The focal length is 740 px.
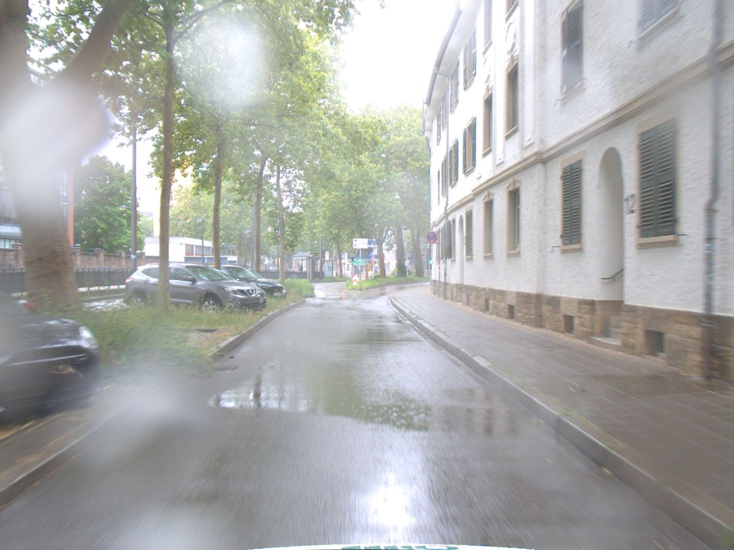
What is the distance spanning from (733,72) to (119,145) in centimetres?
2443

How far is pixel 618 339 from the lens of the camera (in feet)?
42.5

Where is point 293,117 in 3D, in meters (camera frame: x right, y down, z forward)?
(-2.86, -5.88, 28.80)

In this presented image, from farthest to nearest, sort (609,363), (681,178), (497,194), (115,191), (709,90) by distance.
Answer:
(115,191) > (497,194) > (609,363) > (681,178) > (709,90)

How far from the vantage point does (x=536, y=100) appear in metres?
17.0

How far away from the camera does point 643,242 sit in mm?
11269

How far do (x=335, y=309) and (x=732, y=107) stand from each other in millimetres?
60534

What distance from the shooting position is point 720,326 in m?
8.94

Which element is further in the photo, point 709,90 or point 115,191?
point 115,191

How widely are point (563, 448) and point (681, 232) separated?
179 inches

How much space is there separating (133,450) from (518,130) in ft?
45.6

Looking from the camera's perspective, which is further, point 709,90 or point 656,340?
point 656,340

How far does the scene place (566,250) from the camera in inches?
600

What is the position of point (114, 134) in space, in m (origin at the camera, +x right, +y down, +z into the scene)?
(-9.83, -5.22, 28.77)

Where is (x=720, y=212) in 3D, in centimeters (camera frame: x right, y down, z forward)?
(421, -71, 883)

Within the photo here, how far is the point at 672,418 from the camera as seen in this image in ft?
23.6

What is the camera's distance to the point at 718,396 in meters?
8.11

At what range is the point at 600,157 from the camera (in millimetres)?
13314

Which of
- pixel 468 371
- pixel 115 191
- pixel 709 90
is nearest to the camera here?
pixel 709 90

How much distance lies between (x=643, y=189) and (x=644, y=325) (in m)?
1.98

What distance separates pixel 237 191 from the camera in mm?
38249

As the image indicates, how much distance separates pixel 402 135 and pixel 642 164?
64436mm

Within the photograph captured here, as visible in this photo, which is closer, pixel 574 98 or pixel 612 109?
pixel 612 109
